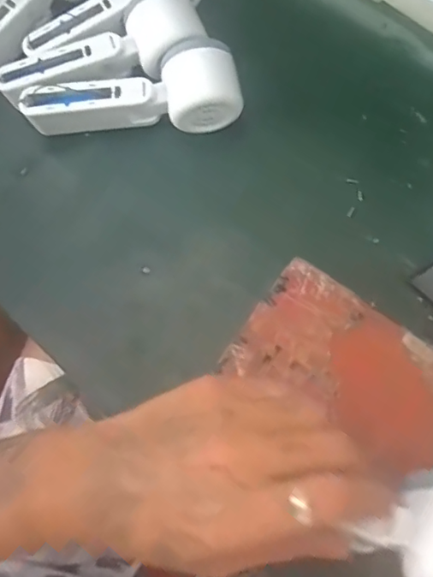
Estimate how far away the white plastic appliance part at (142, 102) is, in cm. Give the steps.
Opposite edges: (18, 104), (239, 84)
Actual span ≈ 17.3 cm
Span in the image = sqrt((239 - 18)^2 + (104 - 84)^2) = 222 px
Focal length ≈ 550 px
Distance = focal length * actual span / span in the image = 550 * 17.3 / 222 = 42.9 cm
